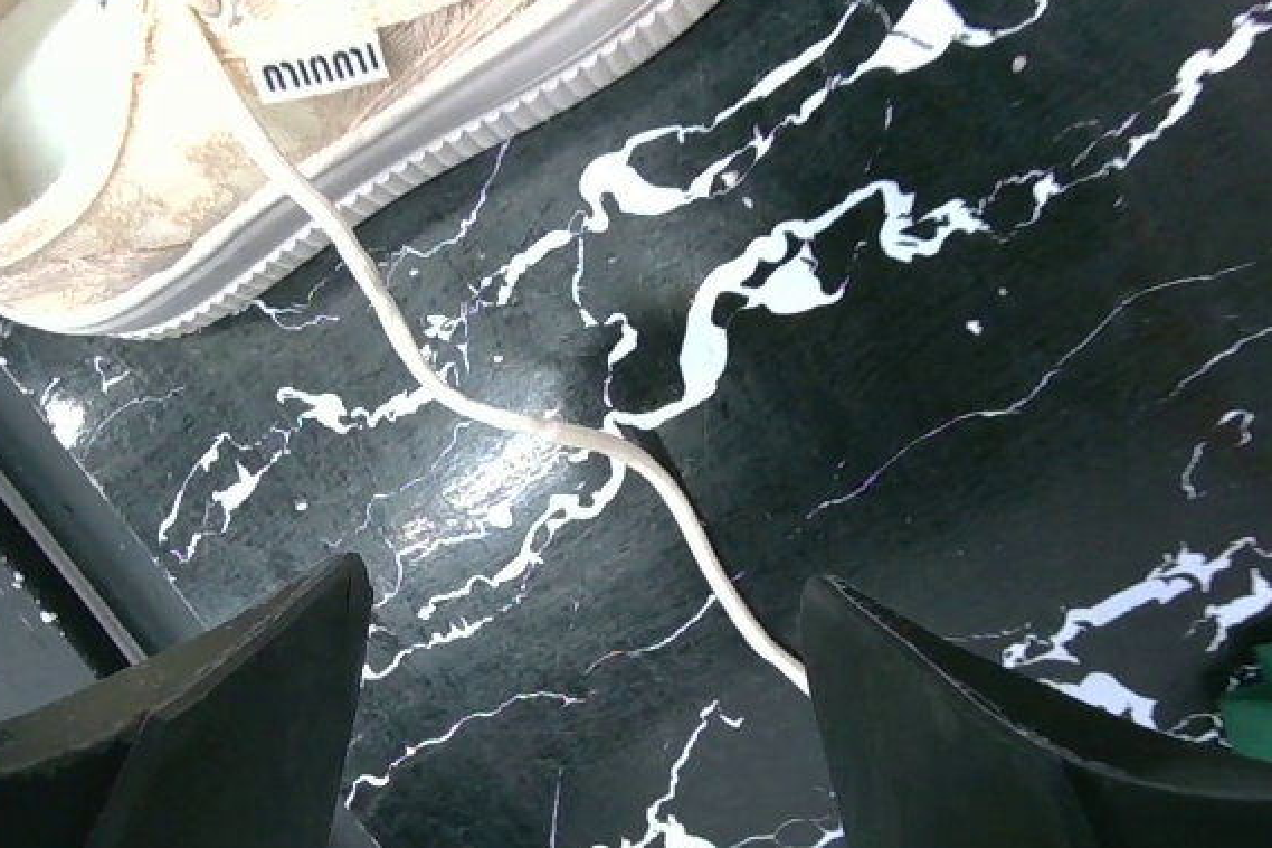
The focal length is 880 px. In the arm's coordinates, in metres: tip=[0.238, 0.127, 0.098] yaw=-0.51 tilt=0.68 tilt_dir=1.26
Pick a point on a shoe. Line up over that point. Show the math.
Shoe: at (63, 180)
Where the gripper would land: (632, 485)
Offset right in the picture ≈ -0.100 m
Offset up in the picture ≈ 0.071 m
Picture right, in the arm's axes = (cos(yaw), sin(yaw)) = (cos(-0.51), sin(-0.51)) = (0.873, -0.488)
Picture up, in the arm's axes = (-sin(yaw), cos(yaw)) = (0.488, 0.873)
Move = offset right × picture right + offset up × picture up = -0.100 × (0.873, -0.488) + 0.071 × (0.488, 0.873) = (-0.053, 0.111) m
Target = tip + move = (0.238, 0.127) + (-0.053, 0.111) = (0.185, 0.238) m
Distance to move = √((-0.053)² + 0.111²) = 0.123 m
Lined up already (within 0.02 m)? 0.123 ≥ 0.02, so no
